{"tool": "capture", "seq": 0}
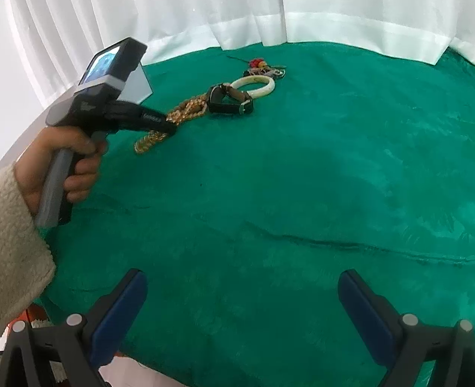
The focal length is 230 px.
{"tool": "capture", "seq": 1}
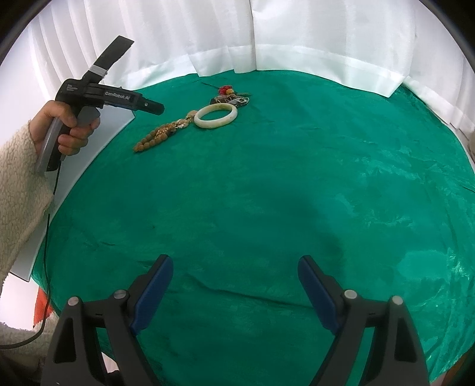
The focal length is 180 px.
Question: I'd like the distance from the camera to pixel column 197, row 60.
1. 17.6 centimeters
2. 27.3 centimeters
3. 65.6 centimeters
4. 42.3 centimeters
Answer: 4

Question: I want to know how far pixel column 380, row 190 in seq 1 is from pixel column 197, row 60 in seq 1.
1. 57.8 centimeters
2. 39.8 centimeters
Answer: 1

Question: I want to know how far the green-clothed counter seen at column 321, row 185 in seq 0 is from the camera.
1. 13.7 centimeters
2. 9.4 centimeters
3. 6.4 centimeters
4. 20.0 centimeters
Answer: 4

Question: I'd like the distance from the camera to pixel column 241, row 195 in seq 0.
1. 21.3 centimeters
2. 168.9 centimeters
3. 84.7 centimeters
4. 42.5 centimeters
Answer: 1

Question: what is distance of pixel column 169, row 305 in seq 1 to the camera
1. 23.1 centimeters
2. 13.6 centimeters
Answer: 2

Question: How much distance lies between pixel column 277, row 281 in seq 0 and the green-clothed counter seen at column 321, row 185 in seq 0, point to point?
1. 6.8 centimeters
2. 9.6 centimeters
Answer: 2

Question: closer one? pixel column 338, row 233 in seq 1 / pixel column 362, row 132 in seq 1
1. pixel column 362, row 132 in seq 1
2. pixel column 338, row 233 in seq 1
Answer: 2

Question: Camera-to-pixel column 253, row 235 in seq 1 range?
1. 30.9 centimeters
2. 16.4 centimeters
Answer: 2

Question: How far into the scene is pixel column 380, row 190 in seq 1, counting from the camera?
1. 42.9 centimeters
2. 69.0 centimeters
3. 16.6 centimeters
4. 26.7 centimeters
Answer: 3

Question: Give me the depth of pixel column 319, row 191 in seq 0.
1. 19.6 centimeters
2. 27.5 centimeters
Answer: 1

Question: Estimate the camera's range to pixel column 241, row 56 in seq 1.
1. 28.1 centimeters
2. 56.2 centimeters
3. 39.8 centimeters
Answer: 3

